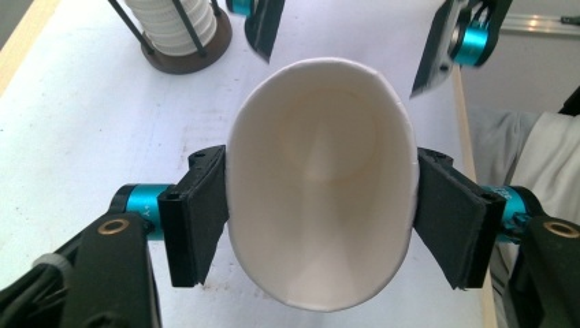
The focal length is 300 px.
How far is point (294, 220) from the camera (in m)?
0.120
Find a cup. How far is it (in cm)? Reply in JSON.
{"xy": [322, 198], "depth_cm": 13.0}
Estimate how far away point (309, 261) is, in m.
0.108
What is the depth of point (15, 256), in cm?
26.8
